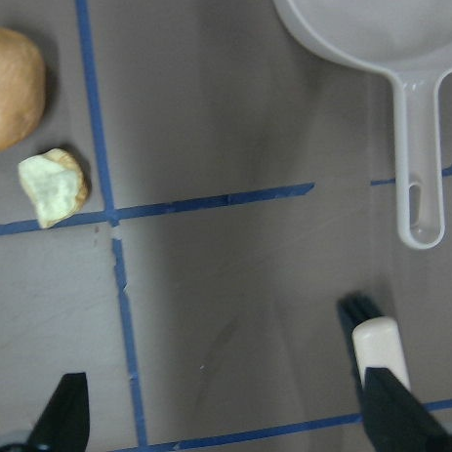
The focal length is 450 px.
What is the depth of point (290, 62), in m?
0.391
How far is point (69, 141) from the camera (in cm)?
39.4
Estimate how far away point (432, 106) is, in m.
0.336
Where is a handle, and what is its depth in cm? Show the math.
Position in the image: (415, 91)
Edges: (417, 73), (420, 248)
Size in the image = sqrt((420 - 417)^2 + (248 - 73)^2) = 175 px
True size ≈ 13.5 cm
Distance = focal length * true size / size in the image = 450 * 13.5 / 175 = 34.7 cm
